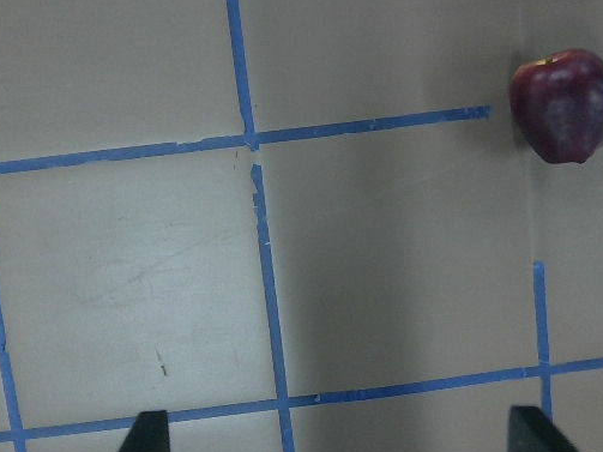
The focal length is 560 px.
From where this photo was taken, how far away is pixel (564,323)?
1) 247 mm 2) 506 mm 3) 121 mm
2)

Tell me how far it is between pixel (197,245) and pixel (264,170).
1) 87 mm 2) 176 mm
1)

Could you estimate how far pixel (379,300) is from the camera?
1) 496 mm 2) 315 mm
1)

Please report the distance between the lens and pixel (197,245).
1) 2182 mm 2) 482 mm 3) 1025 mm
2)

